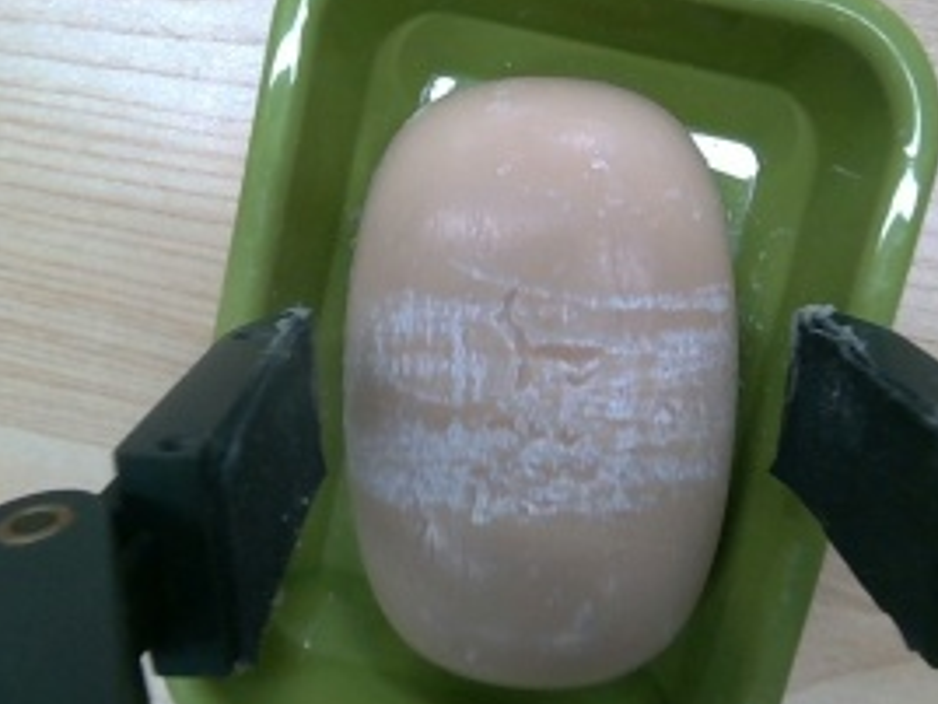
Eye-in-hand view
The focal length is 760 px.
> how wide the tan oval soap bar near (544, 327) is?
4.6 centimetres.
